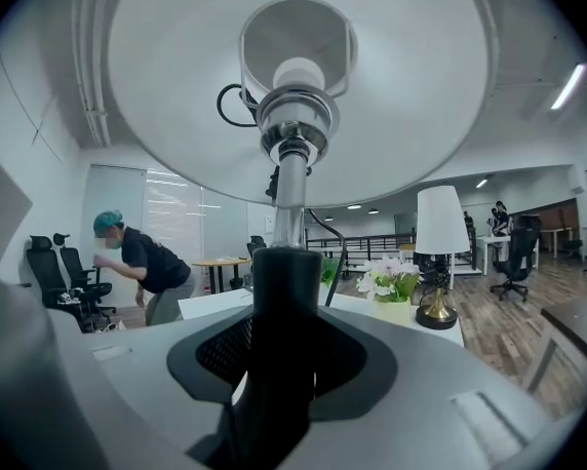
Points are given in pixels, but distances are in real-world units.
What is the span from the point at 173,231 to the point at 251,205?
72.41 inches

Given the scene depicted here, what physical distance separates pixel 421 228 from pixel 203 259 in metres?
3.095

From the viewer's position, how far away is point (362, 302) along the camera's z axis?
554mm

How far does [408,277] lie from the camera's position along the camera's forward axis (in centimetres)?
35.7

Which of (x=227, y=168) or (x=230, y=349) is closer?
(x=230, y=349)

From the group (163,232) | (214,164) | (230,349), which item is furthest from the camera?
(163,232)

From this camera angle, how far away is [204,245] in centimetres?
270.4

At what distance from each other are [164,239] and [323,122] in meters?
3.054

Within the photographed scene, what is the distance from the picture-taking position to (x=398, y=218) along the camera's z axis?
12.860 ft

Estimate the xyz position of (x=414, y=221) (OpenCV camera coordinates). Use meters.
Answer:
(3.261, -0.364, 3.622)

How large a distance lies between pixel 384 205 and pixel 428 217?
4585 millimetres

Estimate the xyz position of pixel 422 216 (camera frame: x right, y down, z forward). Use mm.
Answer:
(353, -51, 358)

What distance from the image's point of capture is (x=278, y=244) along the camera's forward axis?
0.282ft

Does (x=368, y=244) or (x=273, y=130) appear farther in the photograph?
(x=368, y=244)

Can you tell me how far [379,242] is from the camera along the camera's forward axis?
400.8 cm

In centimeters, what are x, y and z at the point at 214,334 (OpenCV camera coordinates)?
(-3.7, 4.8, 6.2)

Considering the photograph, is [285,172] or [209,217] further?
[209,217]

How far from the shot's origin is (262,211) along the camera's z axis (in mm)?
3850

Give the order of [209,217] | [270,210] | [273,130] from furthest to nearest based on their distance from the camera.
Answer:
[270,210]
[209,217]
[273,130]

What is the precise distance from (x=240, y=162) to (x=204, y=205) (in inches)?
126.40

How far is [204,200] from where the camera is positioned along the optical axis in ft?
9.205

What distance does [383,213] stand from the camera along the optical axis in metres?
4.235

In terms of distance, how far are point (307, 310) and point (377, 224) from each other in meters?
4.917
